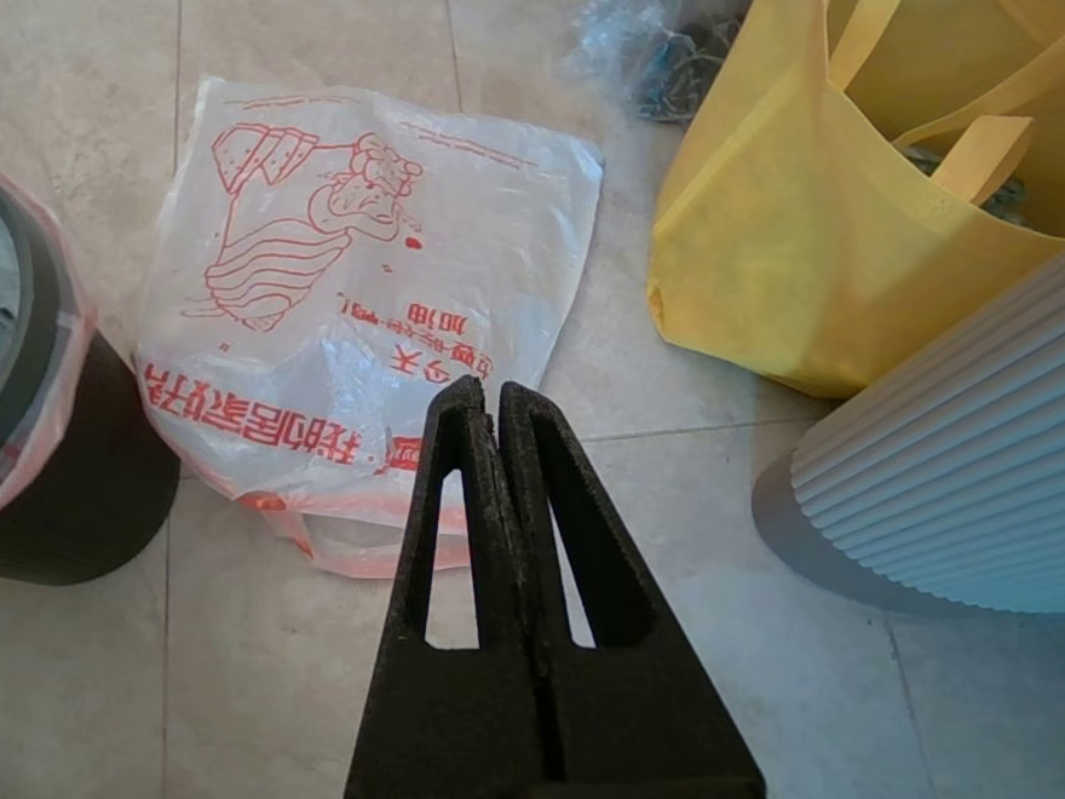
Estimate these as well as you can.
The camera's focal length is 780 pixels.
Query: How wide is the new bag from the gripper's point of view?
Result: Maybe 35.3 cm.
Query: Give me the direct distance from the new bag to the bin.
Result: 27.6 cm
